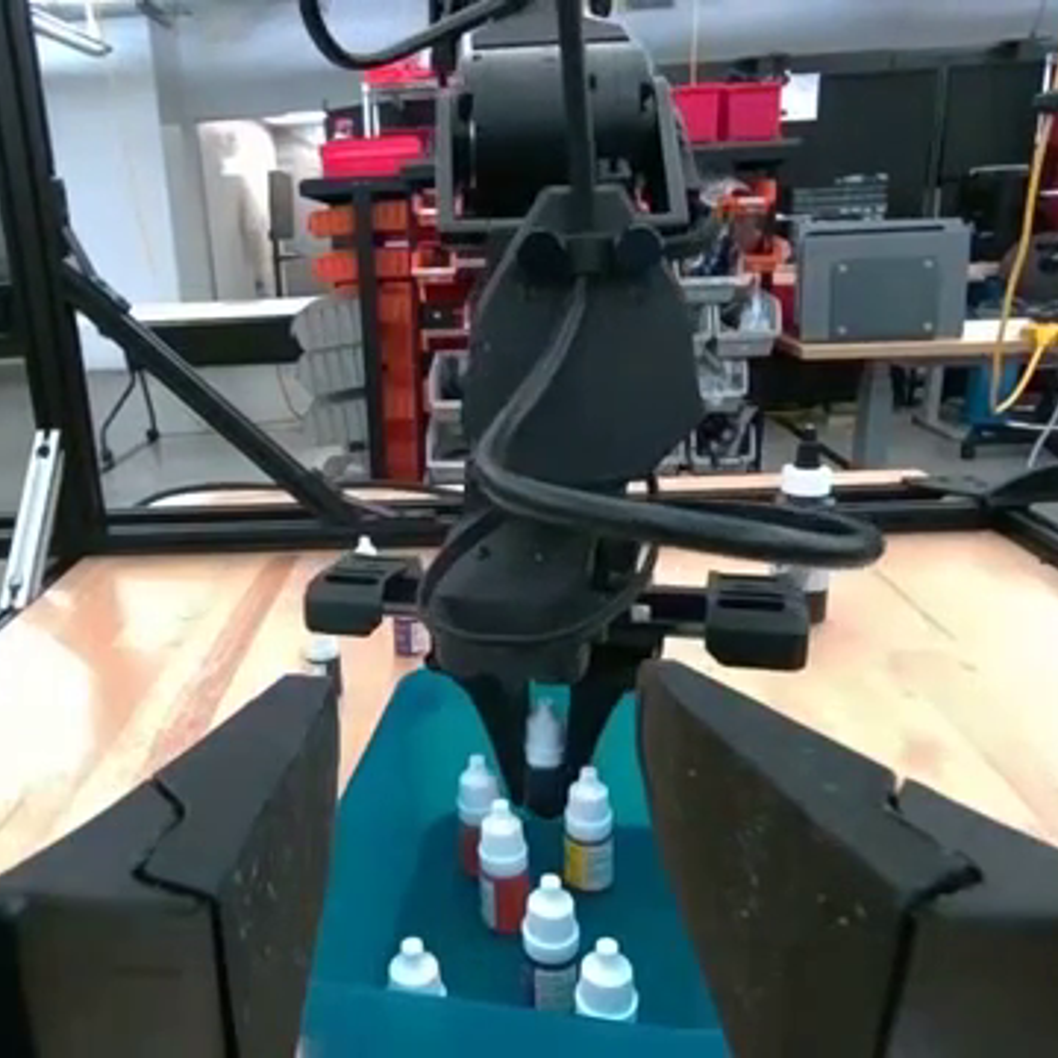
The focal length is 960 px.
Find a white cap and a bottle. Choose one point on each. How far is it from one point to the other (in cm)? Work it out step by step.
White cap: at (606, 983), depth ~ 27.1 cm
Bottle: at (586, 812), depth ~ 36.4 cm
Gap in the image plane ~ 2.5 cm
Depth gap = 36.4 - 27.1 = 9.3 cm
Total distance = sqrt(gap in the image plane**2 + depth gap**2) = sqrt(2.5**2 + 9.3**2) = 9.6 cm
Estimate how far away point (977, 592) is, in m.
0.645
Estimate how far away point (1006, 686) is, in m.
0.516
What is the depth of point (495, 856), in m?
0.352
